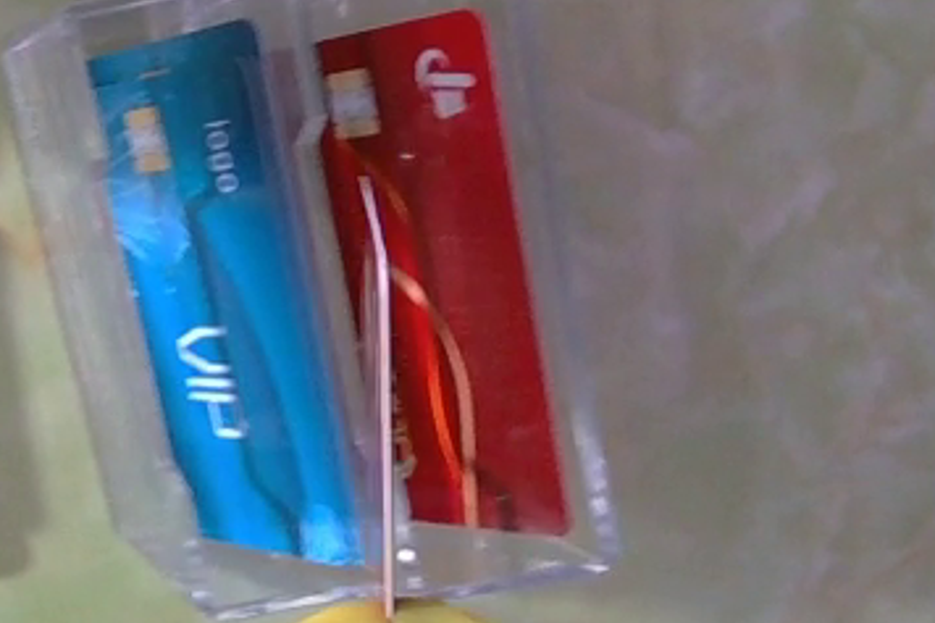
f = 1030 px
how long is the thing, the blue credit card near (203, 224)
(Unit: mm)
90 mm

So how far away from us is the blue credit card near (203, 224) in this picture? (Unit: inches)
6.7 in

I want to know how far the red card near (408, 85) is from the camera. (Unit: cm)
15.6 cm

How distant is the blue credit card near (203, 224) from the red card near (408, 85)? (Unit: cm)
4.2 cm

